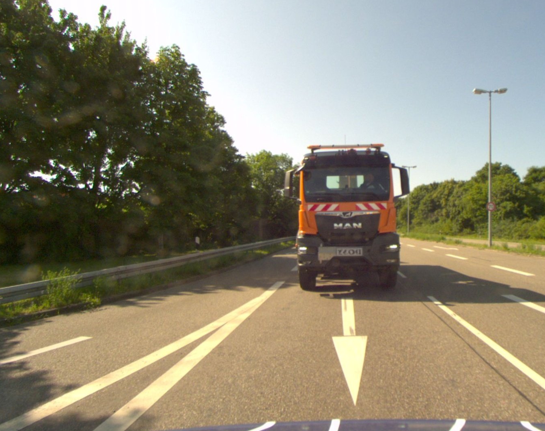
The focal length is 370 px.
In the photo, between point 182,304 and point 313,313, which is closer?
point 313,313

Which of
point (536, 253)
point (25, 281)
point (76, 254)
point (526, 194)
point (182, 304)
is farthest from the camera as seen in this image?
point (526, 194)

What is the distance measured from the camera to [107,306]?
9159 mm

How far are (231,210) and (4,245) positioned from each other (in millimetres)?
13614

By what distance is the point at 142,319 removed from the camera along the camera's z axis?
7.86 meters

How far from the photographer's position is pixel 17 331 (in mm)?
7502

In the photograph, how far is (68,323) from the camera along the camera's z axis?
8022 mm

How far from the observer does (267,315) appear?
7374 mm

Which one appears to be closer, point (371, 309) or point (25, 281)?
point (371, 309)

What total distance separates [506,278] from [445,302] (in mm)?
4282

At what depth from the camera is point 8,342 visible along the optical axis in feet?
22.5

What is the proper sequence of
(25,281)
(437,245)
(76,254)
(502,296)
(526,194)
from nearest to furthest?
(502,296)
(25,281)
(76,254)
(437,245)
(526,194)

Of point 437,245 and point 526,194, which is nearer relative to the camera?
point 437,245

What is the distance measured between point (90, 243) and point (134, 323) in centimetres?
1602

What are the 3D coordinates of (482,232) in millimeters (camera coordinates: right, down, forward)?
(34695, 2658, 55592)

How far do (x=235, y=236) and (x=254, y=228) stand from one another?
7951 millimetres

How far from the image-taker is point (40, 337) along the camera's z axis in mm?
7019

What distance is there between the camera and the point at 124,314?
8.56 meters

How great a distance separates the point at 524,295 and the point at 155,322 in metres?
8.10

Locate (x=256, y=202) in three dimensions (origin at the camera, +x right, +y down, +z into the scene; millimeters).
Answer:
(-928, -994, 29748)

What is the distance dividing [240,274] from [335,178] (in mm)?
6592

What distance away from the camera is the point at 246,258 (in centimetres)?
1956

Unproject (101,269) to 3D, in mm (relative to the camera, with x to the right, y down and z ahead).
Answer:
(-6631, 2192, 16221)
